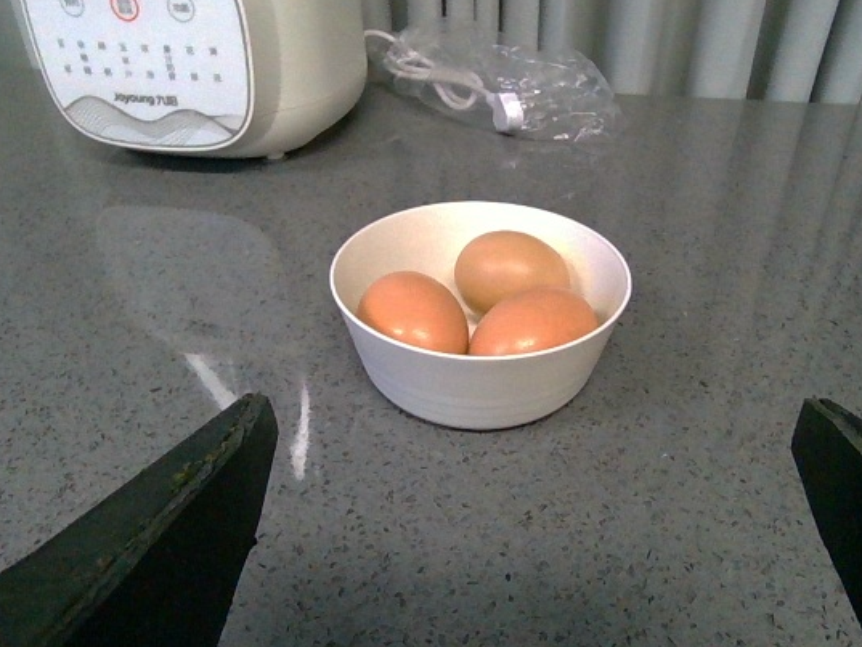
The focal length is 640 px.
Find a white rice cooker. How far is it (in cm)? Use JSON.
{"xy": [190, 2], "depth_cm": 37.7}
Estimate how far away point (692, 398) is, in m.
0.258
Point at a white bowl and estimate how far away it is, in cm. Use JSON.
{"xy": [455, 390], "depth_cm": 21.8}
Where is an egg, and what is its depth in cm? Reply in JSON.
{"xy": [403, 304], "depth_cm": 24.2}
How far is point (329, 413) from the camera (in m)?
0.248
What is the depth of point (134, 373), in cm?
26.6
